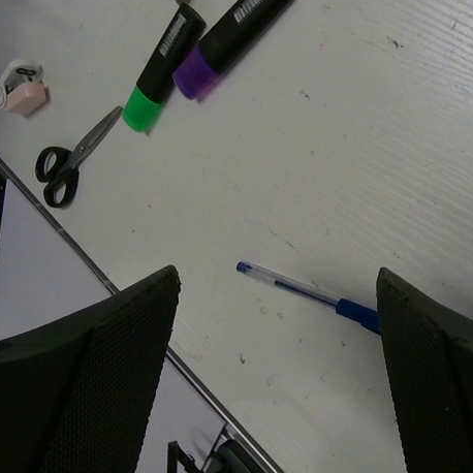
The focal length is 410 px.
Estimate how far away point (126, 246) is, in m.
0.383
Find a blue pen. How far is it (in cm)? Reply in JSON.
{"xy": [347, 308], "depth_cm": 25.2}
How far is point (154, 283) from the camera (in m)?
0.126
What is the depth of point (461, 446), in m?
0.075
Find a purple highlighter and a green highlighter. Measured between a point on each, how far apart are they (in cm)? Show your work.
Purple highlighter: at (237, 31), depth ≈ 26.5 cm
Green highlighter: at (184, 31), depth ≈ 29.4 cm
Offset across the image ≈ 4.5 cm
Depth offset = 29.4 - 26.5 = 2.9 cm
Distance = √(offset across the image² + depth offset²) = √(4.5² + 2.9²) = 5.4 cm
